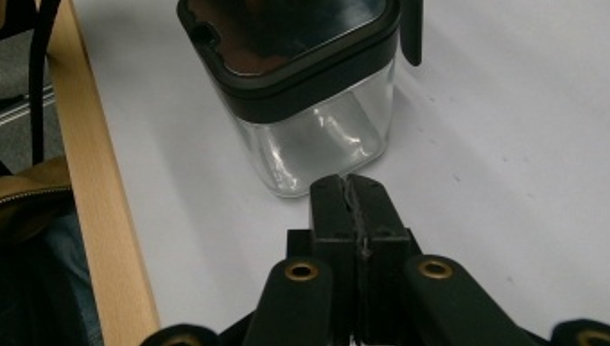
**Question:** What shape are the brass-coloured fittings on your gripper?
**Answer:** Round, like rings

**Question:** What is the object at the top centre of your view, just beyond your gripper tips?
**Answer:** It is a clear container with a black lid.

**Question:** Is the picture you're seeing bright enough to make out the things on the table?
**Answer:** Yes, it's bright enough

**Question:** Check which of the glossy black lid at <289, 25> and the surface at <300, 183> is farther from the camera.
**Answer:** surface at <300, 183>

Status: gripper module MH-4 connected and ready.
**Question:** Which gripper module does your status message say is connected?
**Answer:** MH-4

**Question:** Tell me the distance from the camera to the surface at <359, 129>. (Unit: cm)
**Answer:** 18.6

